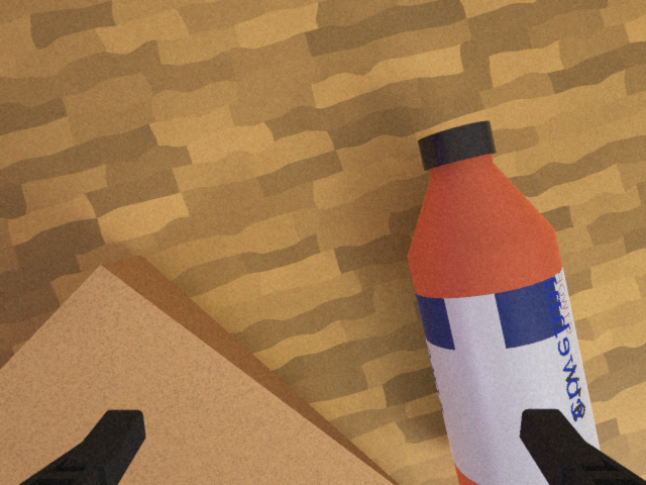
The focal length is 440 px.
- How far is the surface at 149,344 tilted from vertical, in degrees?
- 76 deg
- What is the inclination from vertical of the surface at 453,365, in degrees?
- 29 deg
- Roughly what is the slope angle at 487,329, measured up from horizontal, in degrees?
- 28 deg
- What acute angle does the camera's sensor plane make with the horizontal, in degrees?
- 6 deg
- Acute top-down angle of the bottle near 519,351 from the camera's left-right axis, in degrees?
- 76 deg
